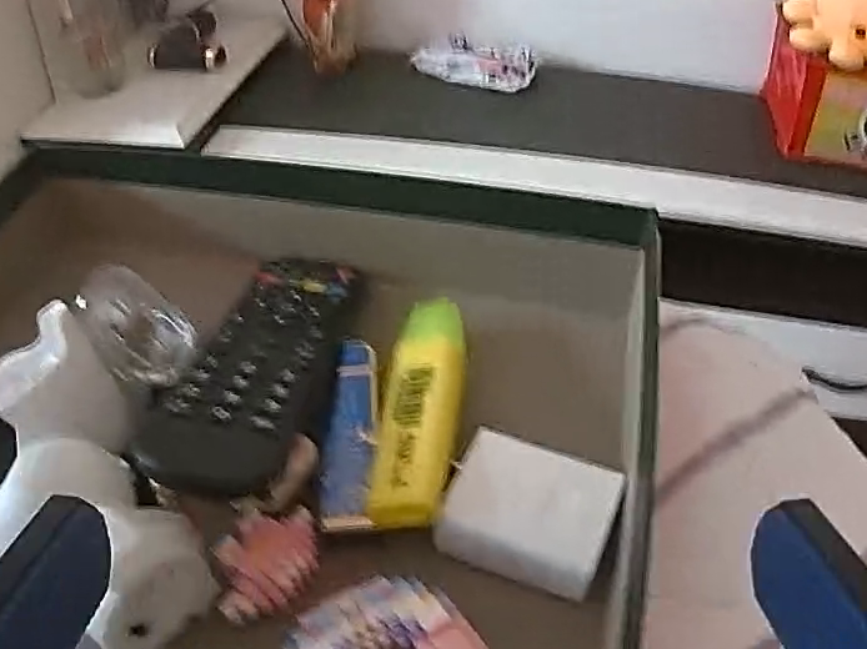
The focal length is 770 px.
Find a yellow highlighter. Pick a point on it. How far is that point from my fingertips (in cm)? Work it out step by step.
Where the fingertips would meet: at (432, 501), depth: about 12.9 cm
Yellow highlighter: at (429, 360), depth: about 26.5 cm
Forward = object depth - fingertip depth = 26.5 - 12.9 = 13.6 cm
Right of the fingertips: about 0.0 cm
Down from the fingertips: about -1.2 cm
Straight-line distance = sqrt(forward^2 + right^2 + down^2) = sqrt(13.6^2 + 0.0^2 + (-1.2)^2) = 13.7 cm
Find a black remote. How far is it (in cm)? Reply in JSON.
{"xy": [221, 433], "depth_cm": 21.3}
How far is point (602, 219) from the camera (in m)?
0.293
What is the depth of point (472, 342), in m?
0.305
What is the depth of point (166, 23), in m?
1.238
